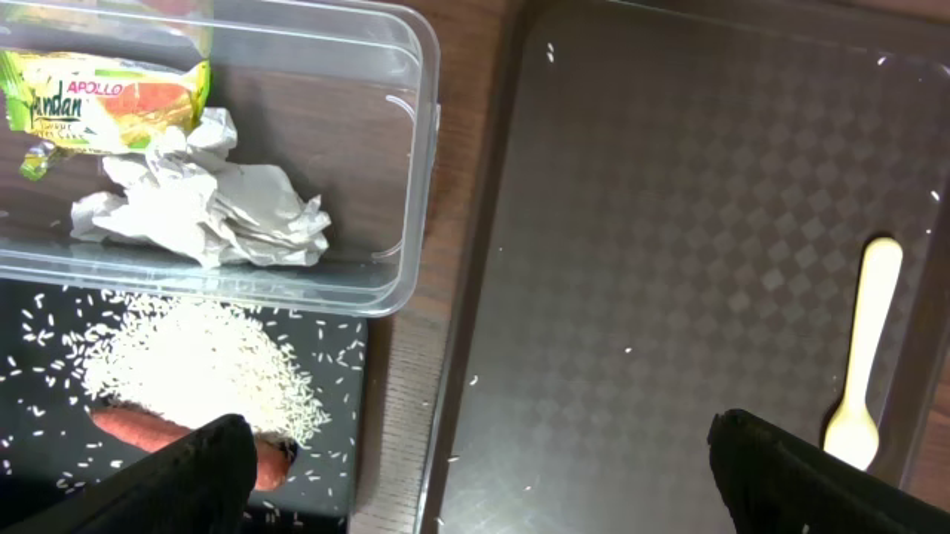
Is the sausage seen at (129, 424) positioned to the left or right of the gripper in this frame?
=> The sausage seen at (129, 424)? left.
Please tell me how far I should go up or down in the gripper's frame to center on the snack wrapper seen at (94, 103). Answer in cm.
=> Go 3.6cm up.
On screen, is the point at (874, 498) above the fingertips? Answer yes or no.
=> No.
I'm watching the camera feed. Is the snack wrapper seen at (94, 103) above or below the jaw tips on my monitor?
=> The snack wrapper seen at (94, 103) appears above the jaw tips in the picture.
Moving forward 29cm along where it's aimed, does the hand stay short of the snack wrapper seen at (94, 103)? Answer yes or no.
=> no
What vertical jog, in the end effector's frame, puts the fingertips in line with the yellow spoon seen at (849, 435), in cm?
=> The gripper should go 16.0cm down.
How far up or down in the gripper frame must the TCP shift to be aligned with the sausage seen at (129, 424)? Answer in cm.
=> You'd move 15.6cm down.
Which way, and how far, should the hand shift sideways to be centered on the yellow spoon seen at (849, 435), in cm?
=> 23.9cm right.
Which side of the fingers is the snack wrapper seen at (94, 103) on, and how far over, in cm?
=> Probably 22.3cm left.
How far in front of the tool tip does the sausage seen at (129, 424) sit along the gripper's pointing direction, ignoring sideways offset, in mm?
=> 162mm.
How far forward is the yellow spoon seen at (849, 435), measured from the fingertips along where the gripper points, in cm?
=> Looks like 15.8cm.
